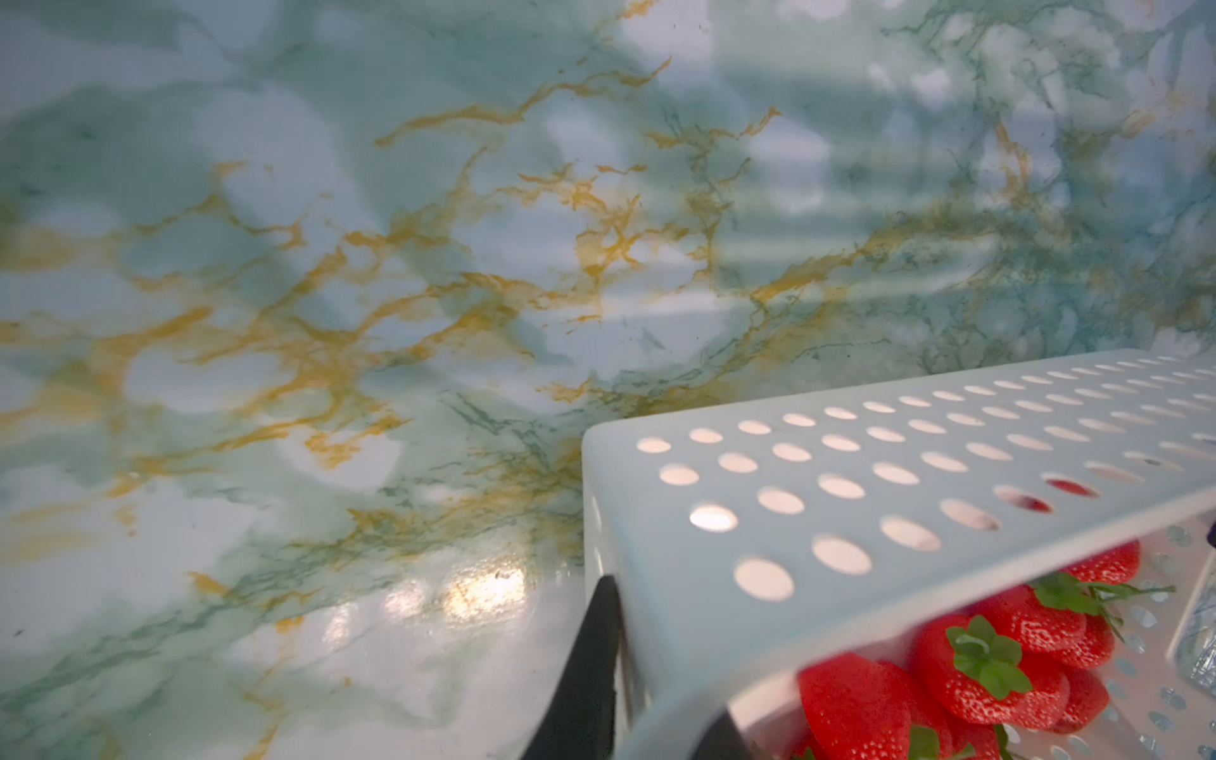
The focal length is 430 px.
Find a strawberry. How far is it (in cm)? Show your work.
Position in the image: (1045, 629)
Opposite edges: (1017, 641), (1039, 600)
Size in the image = √((1039 − 1017)² + (641 − 600)²) = 47 px
Physical size ≈ 2.1 cm
Depth = focal length × physical size ÷ size in the image = 430 × 2.1 ÷ 47 = 19.2 cm
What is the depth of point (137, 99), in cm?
8.6
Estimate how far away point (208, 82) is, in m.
0.09
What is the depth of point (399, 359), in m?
0.11
